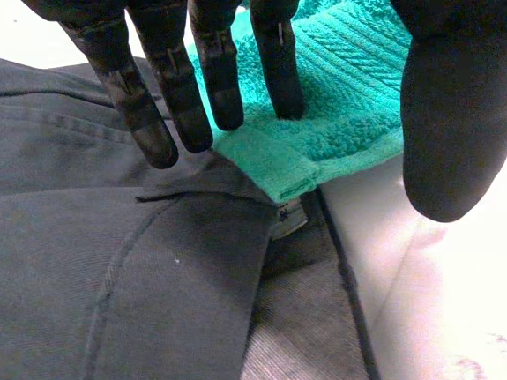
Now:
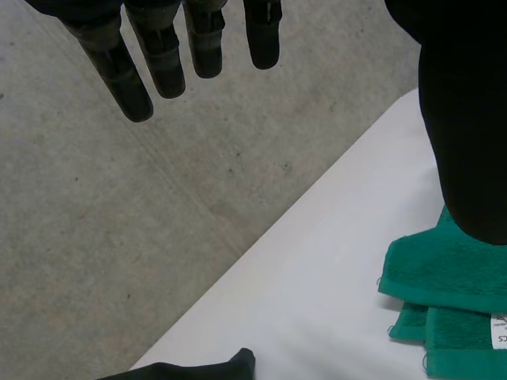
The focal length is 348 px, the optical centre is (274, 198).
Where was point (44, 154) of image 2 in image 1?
out of view
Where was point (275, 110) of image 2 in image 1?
out of view
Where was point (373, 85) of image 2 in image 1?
out of view
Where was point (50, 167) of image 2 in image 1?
out of view
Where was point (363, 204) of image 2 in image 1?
out of view
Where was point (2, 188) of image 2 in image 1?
out of view
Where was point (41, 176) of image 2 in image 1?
out of view
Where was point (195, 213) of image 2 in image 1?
out of view
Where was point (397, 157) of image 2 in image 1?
out of view
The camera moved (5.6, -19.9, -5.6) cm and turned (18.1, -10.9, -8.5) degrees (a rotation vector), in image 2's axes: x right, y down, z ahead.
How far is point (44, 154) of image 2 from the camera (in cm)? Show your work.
Match in image 1: out of view, so can't triangulate
Depth by eye ≈ 58.2 cm
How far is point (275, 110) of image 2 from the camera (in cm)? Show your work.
Match in image 1: out of view, so can't triangulate
Depth by eye ≈ 79.2 cm
